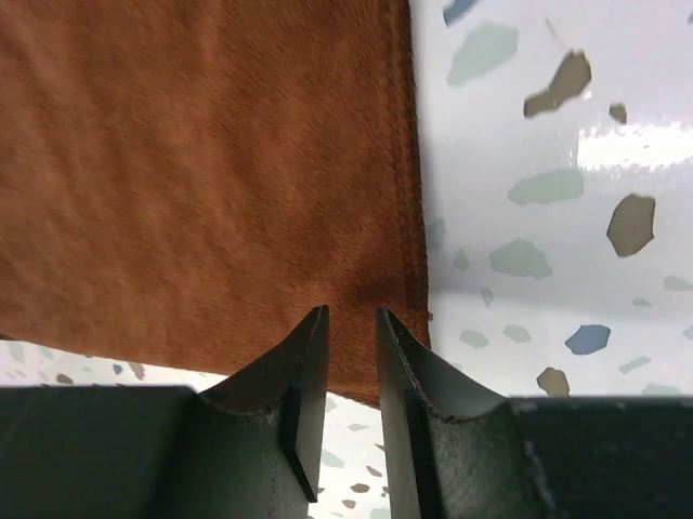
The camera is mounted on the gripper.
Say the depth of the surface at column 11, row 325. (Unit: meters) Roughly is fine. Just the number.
0.27
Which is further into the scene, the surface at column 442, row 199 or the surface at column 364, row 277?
surface at column 364, row 277
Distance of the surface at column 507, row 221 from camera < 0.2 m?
Yep.
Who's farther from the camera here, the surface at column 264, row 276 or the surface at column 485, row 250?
surface at column 264, row 276
